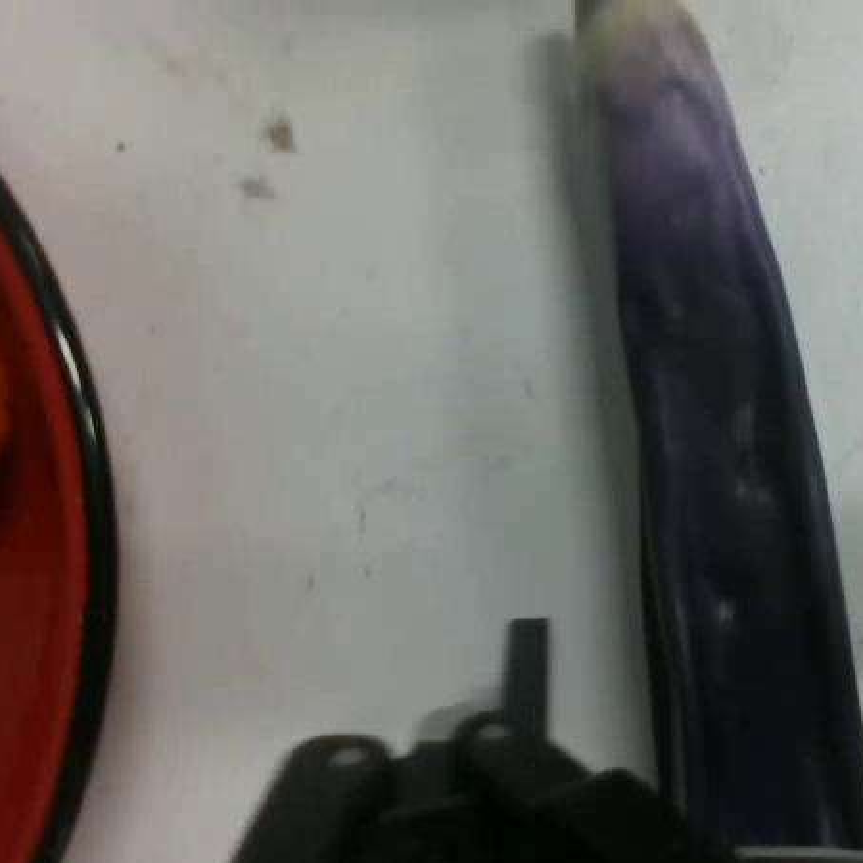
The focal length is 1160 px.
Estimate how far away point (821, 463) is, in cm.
21.1
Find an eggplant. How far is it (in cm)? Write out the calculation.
Position in the image: (720, 442)
Edges: (640, 435), (809, 413)
Size in pixels = sqrt((809 - 640)^2 + (435 - 413)^2) = 170 px
Real size ≈ 3.1 cm
Depth = focal length * real size / size in pixels = 1160 * 3.1 / 170 = 21.2 cm
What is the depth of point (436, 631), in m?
0.232
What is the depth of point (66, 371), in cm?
20.3
